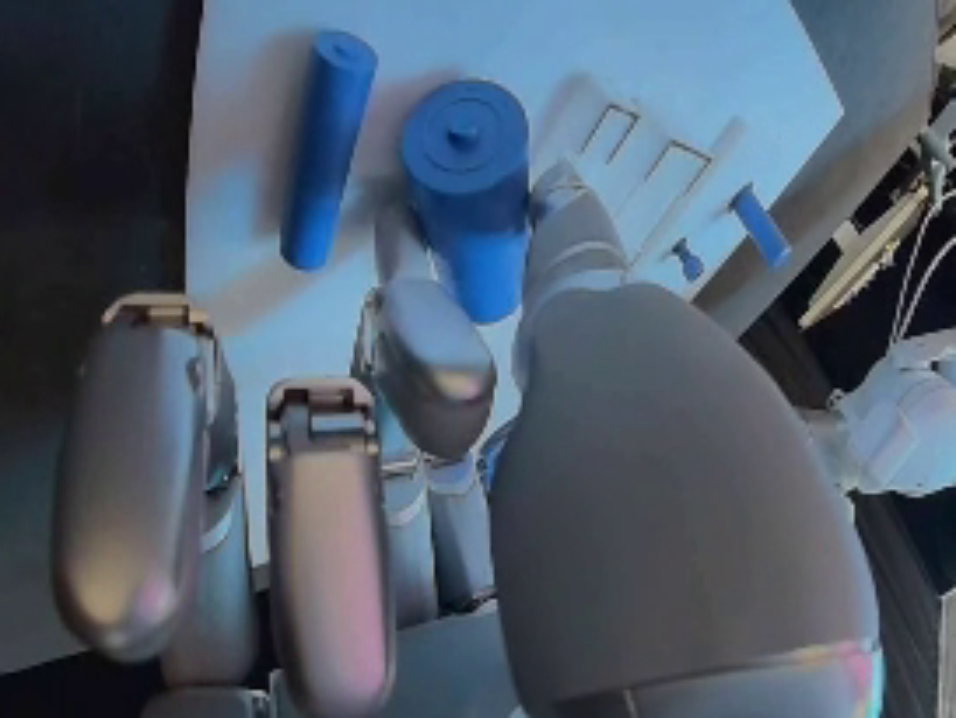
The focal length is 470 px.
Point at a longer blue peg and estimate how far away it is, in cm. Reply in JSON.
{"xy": [327, 141], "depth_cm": 9.8}
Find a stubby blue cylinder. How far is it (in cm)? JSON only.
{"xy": [467, 159], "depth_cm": 11.6}
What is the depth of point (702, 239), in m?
0.284
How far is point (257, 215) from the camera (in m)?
0.114
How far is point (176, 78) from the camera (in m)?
0.081
